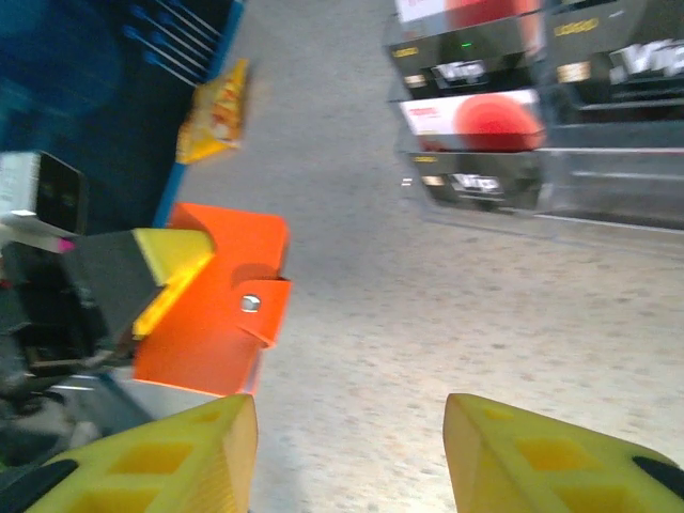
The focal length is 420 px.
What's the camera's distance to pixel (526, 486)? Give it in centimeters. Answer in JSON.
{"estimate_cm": 5.6}
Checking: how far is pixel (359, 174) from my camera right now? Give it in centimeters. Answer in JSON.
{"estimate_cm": 38.6}
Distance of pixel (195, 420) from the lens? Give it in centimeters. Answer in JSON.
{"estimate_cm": 7.8}
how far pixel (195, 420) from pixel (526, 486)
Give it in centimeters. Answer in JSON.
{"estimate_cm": 5.7}
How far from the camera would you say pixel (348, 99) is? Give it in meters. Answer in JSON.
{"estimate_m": 0.430}
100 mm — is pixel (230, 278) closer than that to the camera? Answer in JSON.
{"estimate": false}
